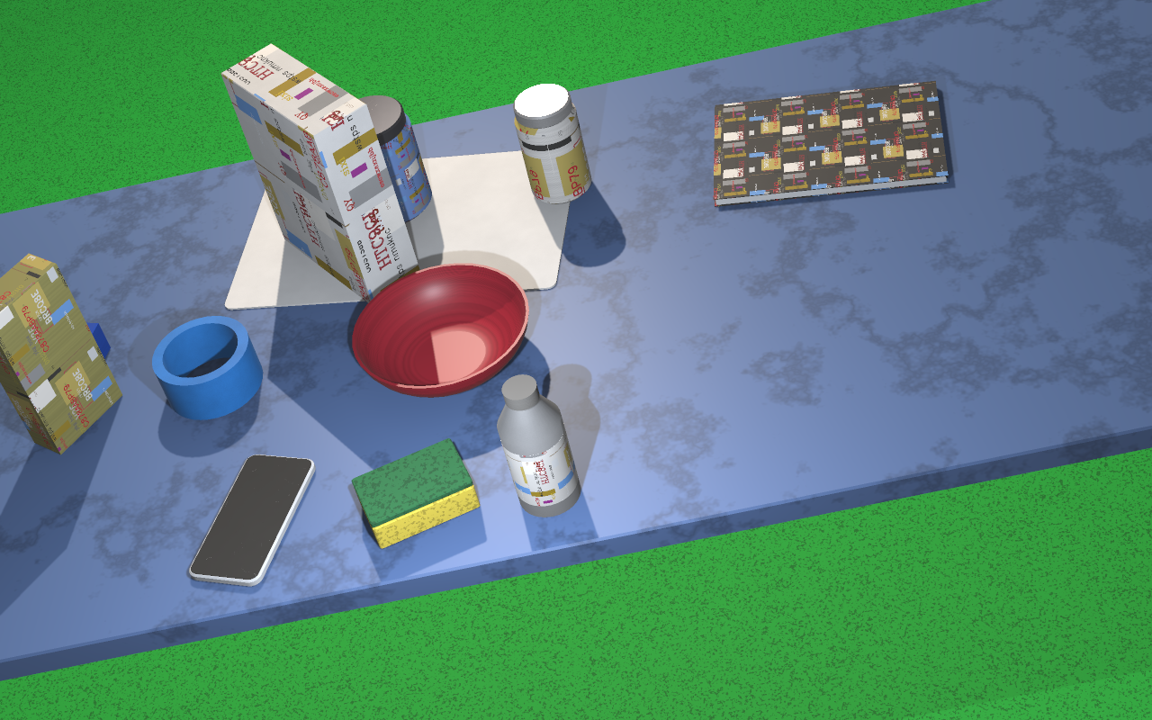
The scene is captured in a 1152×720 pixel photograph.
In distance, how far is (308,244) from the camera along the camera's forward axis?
1896mm

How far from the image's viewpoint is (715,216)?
72.91 inches

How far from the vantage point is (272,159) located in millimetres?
1830

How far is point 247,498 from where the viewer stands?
1.674 metres

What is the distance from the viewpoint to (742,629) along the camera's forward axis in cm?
260.6

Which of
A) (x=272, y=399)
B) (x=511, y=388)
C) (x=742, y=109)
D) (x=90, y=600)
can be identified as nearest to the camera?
(x=511, y=388)

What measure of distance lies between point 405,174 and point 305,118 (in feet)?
0.637

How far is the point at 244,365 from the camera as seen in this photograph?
1763mm

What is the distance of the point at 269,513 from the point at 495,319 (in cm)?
29.7

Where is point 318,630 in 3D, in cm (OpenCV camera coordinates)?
(-39.0, 40.9, 275.0)

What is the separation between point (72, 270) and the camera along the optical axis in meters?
1.986

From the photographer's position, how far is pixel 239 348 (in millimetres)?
1766

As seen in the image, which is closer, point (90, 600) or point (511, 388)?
point (511, 388)

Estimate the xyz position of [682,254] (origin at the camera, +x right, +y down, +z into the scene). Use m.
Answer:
(0.107, -0.106, 1.819)

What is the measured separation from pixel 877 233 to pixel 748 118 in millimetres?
233

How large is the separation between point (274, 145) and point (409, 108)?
6.294ft

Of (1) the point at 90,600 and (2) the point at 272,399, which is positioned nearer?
(1) the point at 90,600
